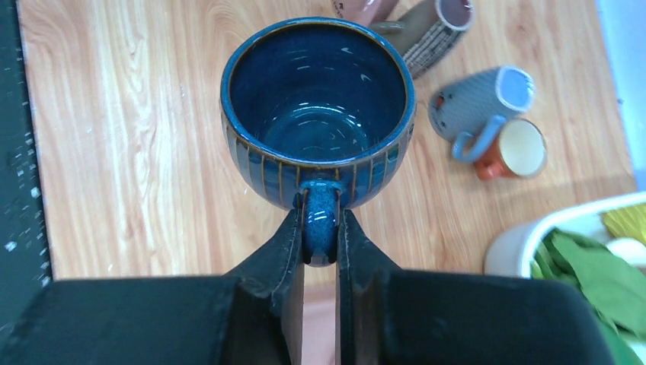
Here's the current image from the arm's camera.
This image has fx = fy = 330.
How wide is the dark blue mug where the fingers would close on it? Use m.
0.087

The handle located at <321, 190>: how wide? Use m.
0.013

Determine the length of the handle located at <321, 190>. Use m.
0.033

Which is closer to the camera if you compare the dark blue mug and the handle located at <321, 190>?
handle

